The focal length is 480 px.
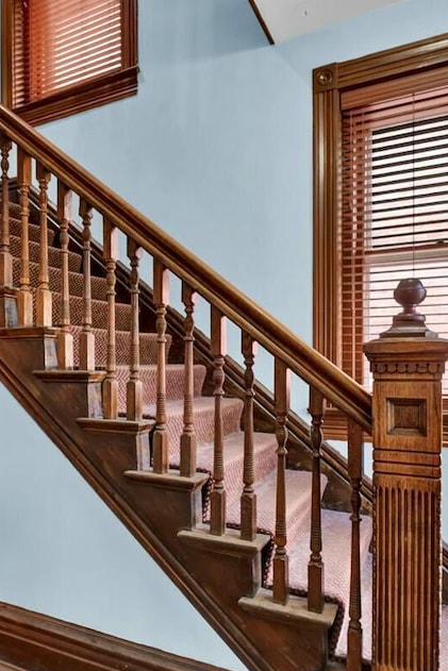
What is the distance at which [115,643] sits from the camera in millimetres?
1689

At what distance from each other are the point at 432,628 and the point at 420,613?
44 millimetres

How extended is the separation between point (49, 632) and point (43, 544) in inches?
13.1

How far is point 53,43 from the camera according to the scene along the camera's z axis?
11.2 feet

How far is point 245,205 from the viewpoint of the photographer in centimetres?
249

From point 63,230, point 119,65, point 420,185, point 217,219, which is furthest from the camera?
point 119,65

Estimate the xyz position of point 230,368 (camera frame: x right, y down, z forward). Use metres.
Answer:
(0.03, 0.18, 2.44)

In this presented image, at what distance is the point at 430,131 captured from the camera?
2.15 meters

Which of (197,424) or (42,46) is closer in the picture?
(197,424)

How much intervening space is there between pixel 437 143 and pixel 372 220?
1.31ft

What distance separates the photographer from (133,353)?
5.27 ft

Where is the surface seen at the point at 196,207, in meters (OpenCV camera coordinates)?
(-0.15, -0.67, 2.63)

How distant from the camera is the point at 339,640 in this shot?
1.38 meters

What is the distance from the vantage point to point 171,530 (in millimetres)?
1543

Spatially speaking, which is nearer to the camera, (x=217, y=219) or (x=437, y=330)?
(x=437, y=330)

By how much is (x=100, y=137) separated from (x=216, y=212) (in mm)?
1000

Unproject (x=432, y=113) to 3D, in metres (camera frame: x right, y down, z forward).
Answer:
(0.90, -0.95, 2.15)

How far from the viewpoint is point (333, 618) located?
1.30 meters

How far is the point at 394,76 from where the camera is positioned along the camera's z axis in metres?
2.21

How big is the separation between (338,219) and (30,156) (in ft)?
4.40

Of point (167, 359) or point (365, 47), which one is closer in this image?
point (365, 47)

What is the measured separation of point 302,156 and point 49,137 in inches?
70.9

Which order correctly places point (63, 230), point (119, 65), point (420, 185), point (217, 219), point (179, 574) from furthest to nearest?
point (119, 65) → point (217, 219) → point (420, 185) → point (63, 230) → point (179, 574)
